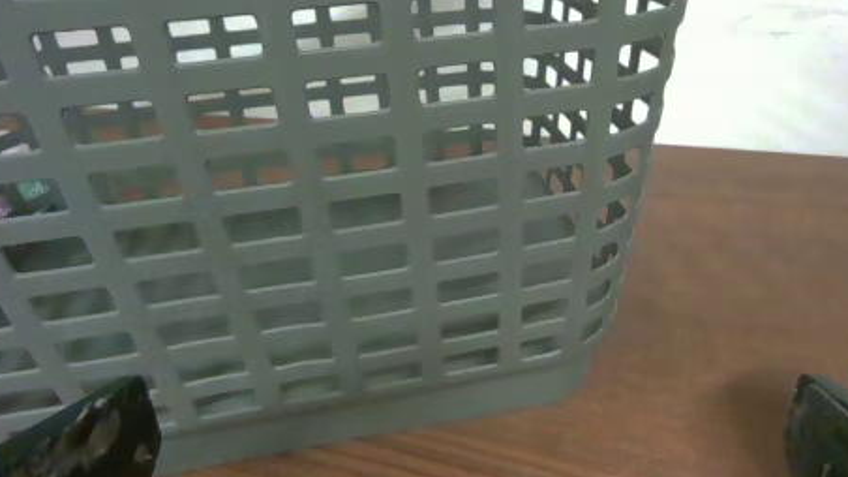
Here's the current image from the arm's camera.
[request] Forward gap along the gripper's axis between gripper tips and the basket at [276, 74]? (in mm)
[reply] 110 mm.
[request] Determine the left-right offset of the basket from the fingertips. (in mm)
[reply] Left 62 mm.
[request] Need the vertical delta between the gripper's pointing axis and the basket in gripper coordinates. (in mm)
[reply] Up 25 mm.
